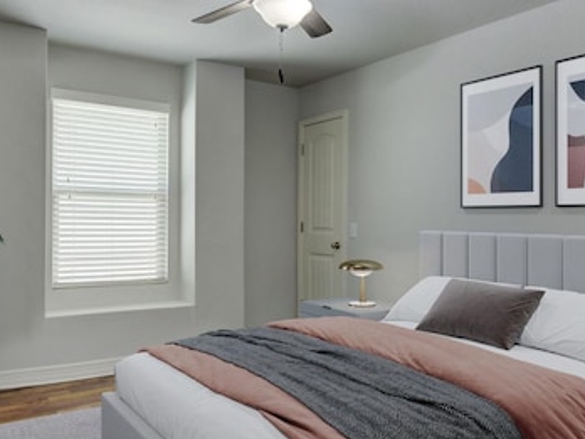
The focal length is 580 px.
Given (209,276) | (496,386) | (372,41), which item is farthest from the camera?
(209,276)

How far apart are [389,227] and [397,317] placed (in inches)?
44.6

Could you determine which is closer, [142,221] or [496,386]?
[496,386]

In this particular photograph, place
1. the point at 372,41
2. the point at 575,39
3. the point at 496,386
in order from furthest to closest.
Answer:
1. the point at 372,41
2. the point at 575,39
3. the point at 496,386

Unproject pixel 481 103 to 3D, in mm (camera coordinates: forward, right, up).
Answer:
(3890, 1299, 794)

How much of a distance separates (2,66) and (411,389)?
3.66 metres

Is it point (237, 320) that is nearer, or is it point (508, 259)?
point (508, 259)

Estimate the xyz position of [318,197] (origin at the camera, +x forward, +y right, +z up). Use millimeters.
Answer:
(5560, 258, 208)

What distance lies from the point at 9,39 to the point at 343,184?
2782 mm

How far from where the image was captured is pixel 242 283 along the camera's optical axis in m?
5.27

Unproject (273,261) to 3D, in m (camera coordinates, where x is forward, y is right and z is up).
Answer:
(5.75, -0.18, -0.42)

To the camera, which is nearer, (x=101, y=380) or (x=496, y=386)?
(x=496, y=386)

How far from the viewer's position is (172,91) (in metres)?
5.21

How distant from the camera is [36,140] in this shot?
4.33 m

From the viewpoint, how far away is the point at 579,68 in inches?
130

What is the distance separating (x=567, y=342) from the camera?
273 cm

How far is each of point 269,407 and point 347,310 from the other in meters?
2.28

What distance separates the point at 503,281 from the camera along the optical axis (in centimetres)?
363

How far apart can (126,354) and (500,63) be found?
3570 mm

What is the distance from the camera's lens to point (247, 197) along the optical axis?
18.5ft

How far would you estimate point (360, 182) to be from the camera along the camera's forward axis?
499cm

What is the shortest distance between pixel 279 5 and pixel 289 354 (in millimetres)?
1574

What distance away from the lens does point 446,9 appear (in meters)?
3.61
